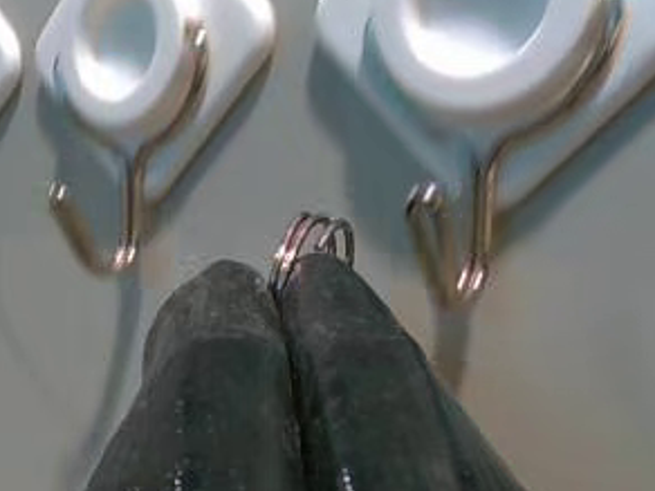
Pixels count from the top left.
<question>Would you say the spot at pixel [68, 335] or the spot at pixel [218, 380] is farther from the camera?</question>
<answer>the spot at pixel [68, 335]</answer>
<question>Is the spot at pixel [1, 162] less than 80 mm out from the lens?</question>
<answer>no</answer>
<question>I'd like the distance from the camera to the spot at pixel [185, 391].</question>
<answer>about 69 mm</answer>
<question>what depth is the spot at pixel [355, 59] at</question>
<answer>about 132 mm</answer>
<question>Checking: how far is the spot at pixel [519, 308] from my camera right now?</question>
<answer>about 121 mm</answer>
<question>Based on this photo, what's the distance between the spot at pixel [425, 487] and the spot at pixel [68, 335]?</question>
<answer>about 119 mm</answer>
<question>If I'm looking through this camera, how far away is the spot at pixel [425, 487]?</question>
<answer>about 64 mm</answer>
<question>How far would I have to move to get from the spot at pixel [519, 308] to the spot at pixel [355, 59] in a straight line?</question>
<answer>about 41 mm</answer>
